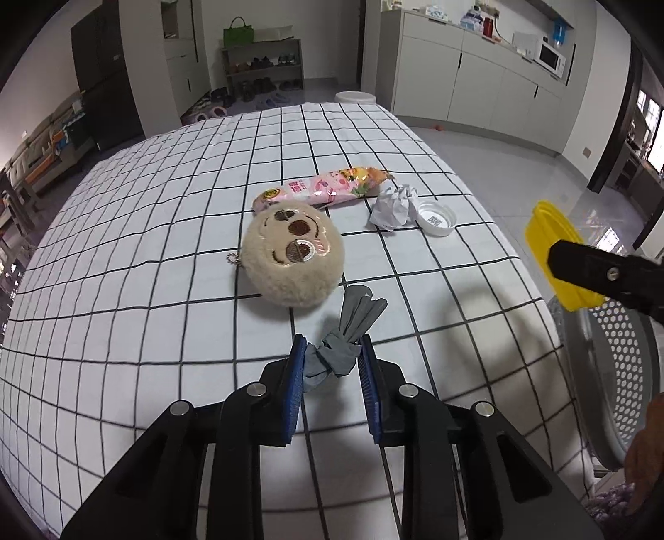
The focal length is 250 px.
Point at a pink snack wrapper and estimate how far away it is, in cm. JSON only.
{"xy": [340, 186], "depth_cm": 21.7}
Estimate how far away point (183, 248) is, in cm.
19.4
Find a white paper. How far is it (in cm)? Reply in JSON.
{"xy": [395, 207], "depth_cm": 19.2}
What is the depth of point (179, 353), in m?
0.141
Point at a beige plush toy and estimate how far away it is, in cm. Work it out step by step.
Location: (291, 254)
Edge pixels: (246, 231), (340, 278)
Size in pixels = √((340 - 246)² + (278 - 231)²) = 105 px
Real size ≈ 6.5 cm
Depth = focal length · real size / size in pixels = 250 · 6.5 / 105 = 15.5 cm
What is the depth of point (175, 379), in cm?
13.1
